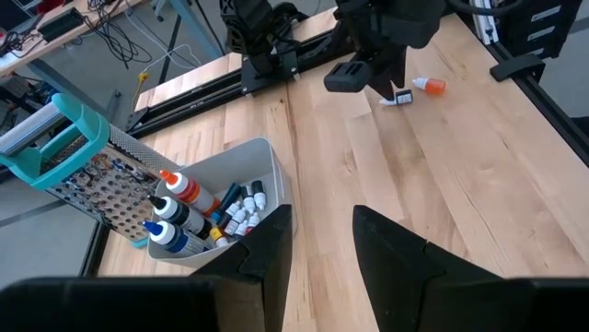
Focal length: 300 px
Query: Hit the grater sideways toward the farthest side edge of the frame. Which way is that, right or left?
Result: right
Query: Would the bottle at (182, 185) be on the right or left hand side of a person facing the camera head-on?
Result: right
